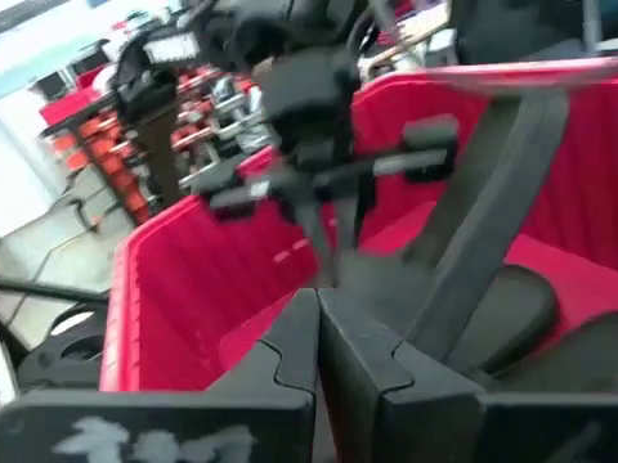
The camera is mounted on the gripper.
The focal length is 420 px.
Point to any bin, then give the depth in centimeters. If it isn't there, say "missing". 581,187, 38.4 centimeters
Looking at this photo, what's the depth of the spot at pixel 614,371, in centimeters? 30.4
